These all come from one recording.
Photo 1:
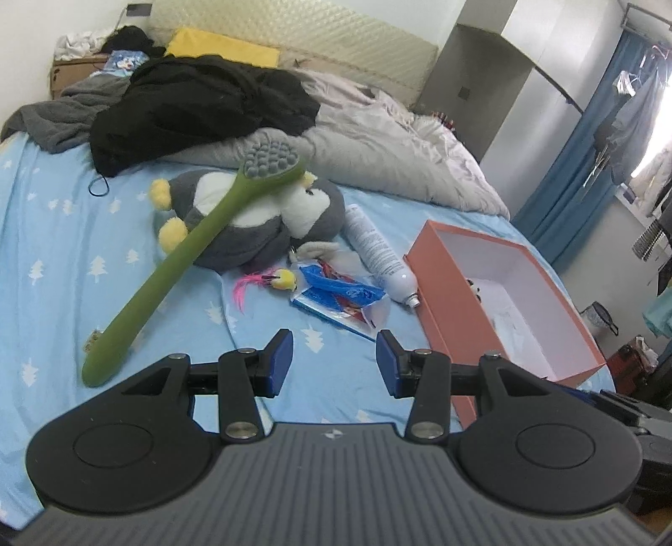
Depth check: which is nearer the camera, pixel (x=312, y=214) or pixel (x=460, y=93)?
pixel (x=312, y=214)

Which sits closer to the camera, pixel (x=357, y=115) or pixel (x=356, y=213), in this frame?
pixel (x=356, y=213)

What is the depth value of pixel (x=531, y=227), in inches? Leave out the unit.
88.5

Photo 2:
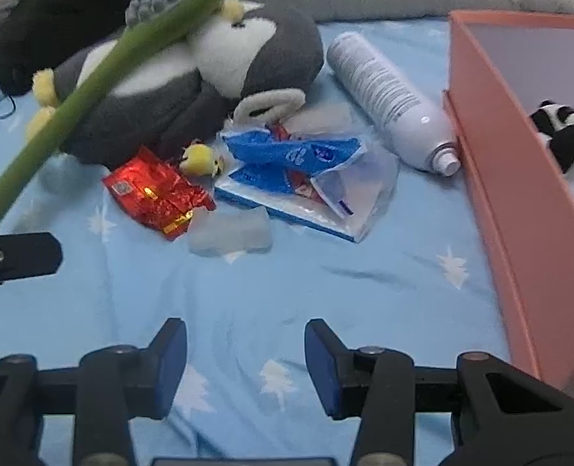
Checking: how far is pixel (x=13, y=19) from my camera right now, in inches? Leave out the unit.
24.4

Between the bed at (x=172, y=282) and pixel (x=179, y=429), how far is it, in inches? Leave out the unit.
4.8

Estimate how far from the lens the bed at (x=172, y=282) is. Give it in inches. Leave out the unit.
13.6

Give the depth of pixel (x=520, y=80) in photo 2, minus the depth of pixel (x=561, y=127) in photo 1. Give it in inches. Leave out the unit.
-52.5

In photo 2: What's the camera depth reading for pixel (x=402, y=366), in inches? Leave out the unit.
3.6

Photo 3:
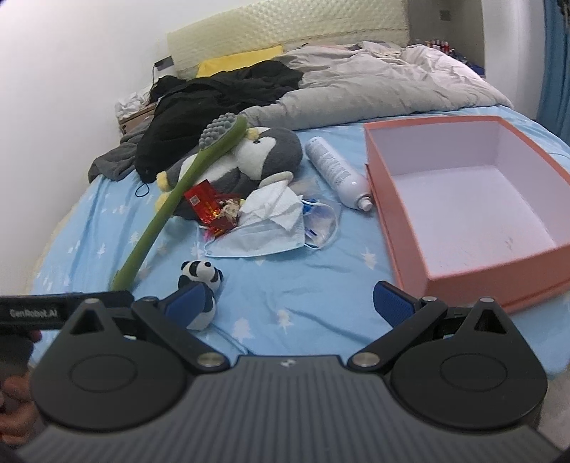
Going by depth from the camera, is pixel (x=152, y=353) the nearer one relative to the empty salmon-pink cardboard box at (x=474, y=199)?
yes

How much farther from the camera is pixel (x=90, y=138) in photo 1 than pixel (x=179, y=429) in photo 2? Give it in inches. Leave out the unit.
9.1

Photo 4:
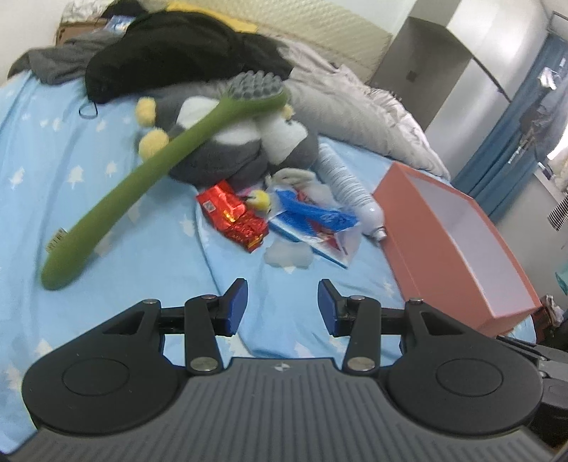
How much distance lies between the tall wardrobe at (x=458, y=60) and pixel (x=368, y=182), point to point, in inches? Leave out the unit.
70.9

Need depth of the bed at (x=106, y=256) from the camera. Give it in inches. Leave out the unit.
9.5

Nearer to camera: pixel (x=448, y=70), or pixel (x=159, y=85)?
pixel (x=159, y=85)

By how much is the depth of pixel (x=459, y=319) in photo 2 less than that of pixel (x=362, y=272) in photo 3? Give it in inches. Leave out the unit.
2.2

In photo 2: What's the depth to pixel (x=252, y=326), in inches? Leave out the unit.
12.2

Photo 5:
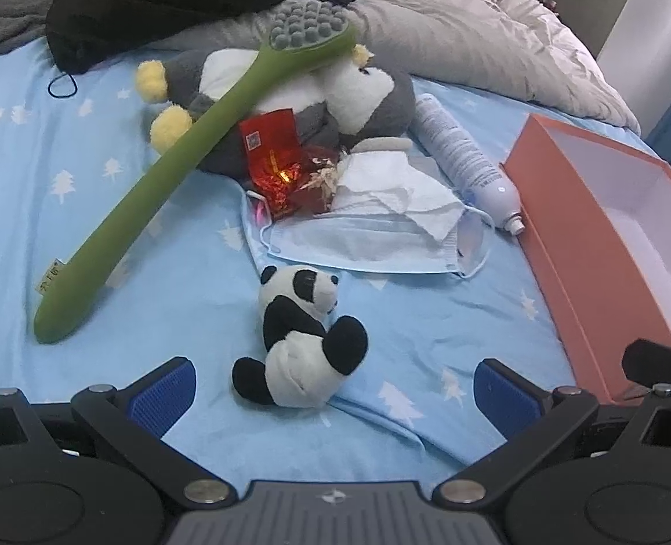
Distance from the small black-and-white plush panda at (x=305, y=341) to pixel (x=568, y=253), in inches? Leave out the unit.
11.6

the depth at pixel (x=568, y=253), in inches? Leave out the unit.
16.0

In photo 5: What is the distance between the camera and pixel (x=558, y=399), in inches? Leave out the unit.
3.7

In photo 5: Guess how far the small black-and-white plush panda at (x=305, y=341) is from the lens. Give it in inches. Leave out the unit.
11.2

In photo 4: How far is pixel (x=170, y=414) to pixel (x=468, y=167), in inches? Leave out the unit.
108.5

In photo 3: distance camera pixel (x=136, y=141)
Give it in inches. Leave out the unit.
38.5

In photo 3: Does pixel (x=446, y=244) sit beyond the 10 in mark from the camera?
yes

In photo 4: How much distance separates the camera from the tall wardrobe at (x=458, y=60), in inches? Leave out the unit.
55.7

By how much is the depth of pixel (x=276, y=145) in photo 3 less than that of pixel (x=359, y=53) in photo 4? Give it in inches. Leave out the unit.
45.8

